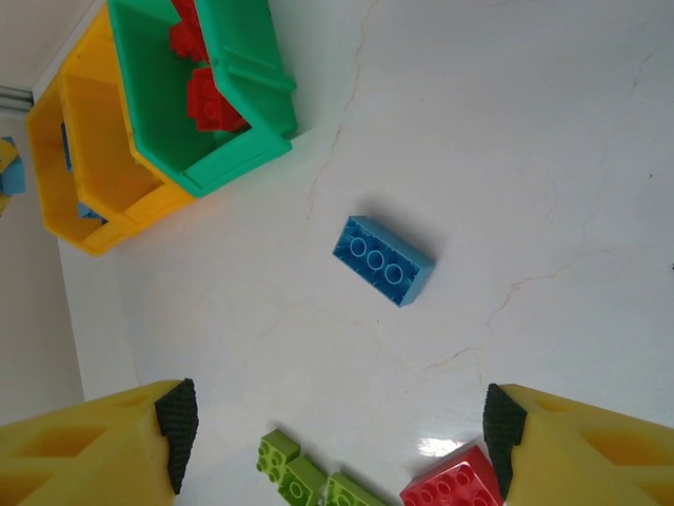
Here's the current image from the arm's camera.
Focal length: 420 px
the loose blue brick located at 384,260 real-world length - 7 centimeters
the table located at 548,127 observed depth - 22 centimeters
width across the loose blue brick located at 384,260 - 4 centimeters
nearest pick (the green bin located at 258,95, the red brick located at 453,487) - the red brick
